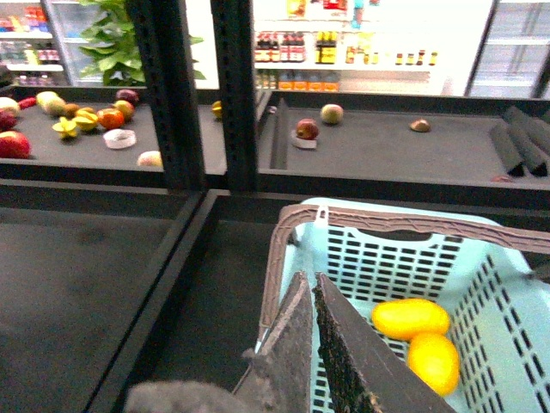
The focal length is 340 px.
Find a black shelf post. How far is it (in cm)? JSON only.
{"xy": [159, 21], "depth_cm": 61.7}
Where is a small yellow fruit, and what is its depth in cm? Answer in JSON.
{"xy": [400, 318], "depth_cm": 48.7}
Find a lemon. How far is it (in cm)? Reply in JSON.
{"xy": [432, 357], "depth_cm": 43.6}
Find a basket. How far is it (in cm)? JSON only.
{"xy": [497, 307], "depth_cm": 40.1}
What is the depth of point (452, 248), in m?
0.472
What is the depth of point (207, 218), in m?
0.723
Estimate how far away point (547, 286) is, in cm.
34.1
